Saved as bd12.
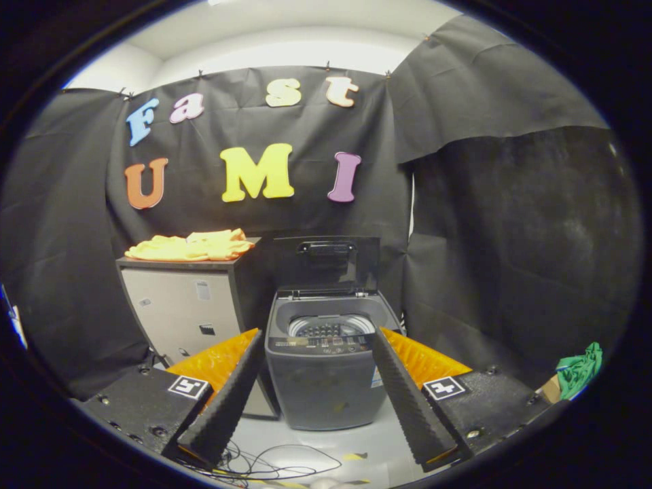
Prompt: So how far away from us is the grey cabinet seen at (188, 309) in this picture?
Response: Approx. 436 mm

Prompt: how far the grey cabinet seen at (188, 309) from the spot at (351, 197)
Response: Approx. 938 mm

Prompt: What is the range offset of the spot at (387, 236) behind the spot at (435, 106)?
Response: Approx. 528 mm

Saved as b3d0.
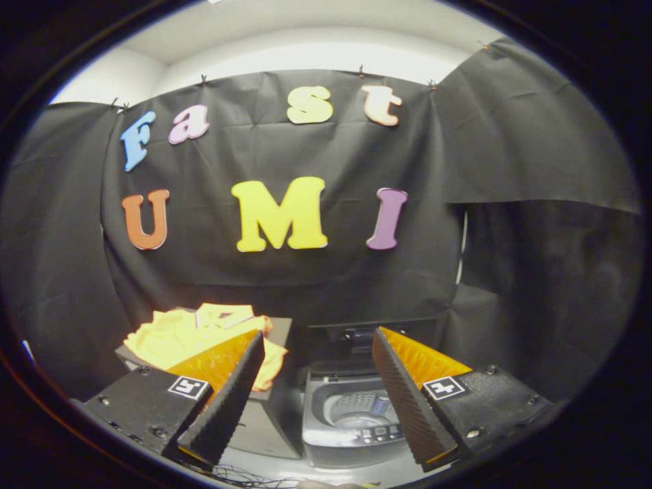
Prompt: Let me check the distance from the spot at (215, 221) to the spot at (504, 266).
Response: Approx. 1167 mm

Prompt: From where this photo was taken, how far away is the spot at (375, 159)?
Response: Approx. 834 mm

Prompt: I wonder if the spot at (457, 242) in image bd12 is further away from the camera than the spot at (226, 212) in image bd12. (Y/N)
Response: N

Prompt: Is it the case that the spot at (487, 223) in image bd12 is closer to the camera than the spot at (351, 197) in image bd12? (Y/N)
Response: Y

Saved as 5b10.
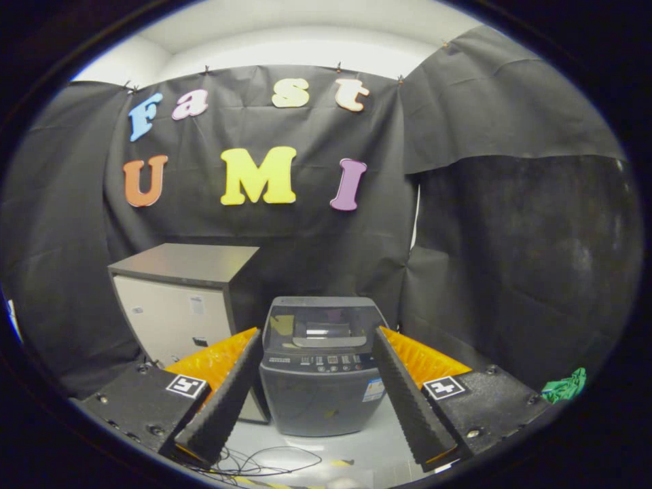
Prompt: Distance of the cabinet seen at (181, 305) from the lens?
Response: Approx. 365 mm

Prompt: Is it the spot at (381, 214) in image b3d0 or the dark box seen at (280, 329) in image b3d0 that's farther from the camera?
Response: The spot at (381, 214) in image b3d0

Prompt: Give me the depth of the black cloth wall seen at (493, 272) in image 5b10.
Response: Approx. 531 mm

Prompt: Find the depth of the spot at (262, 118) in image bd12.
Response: Approx. 949 mm

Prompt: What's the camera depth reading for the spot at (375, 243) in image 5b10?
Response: Approx. 881 mm

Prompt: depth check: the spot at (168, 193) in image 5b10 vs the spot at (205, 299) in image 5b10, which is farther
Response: The spot at (168, 193) in image 5b10

